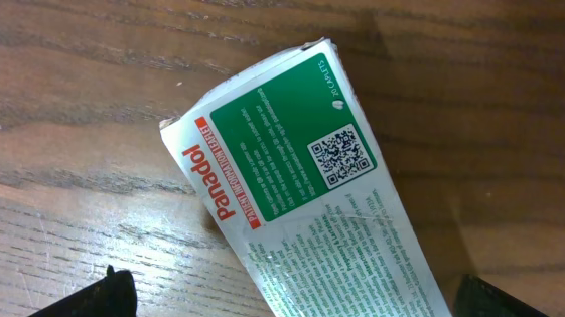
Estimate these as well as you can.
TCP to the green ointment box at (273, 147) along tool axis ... 1.0 centimetres.
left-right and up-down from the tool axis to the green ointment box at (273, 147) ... 0.5 centimetres to the left, 4.3 centimetres up.
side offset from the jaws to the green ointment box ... 0.5 centimetres to the left.
